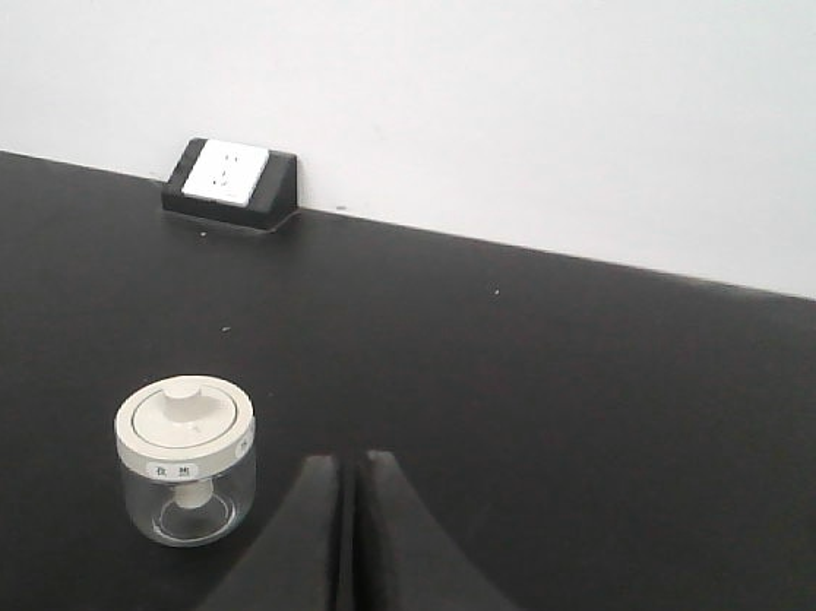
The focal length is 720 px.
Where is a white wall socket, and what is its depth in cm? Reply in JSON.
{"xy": [225, 171], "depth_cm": 88.8}
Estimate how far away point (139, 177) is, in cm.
100.2
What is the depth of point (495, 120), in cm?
80.2
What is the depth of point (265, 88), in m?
0.878
